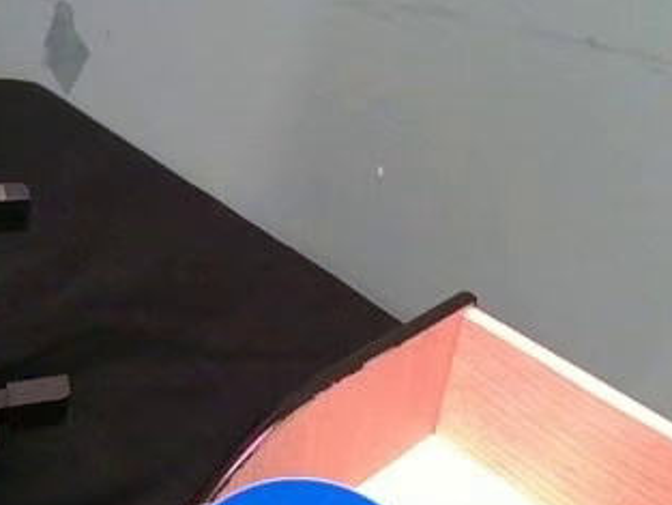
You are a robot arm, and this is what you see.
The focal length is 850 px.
Q: How far away from the viewer does the point at (183,372) sit, in mm?
A: Close to 430 millimetres.
Q: Find the distance between the point at (449,211) and the camera. [mm]
A: It's about 445 millimetres away.
Q: Of the point at (552,140) and the point at (172,7), which sits deeper in the scene?
A: The point at (172,7) lies farther out.
Q: Estimate the real-world distance between the point at (552,140) and the point at (183,372). [mm]
A: approx 211 millimetres
Q: Give me the range from the camera to the point at (509,478). [mm]
A: The point at (509,478) sits about 276 millimetres away.
Q: I'd like the distance from the camera to the point at (368,428). [mm]
A: That's 257 millimetres.
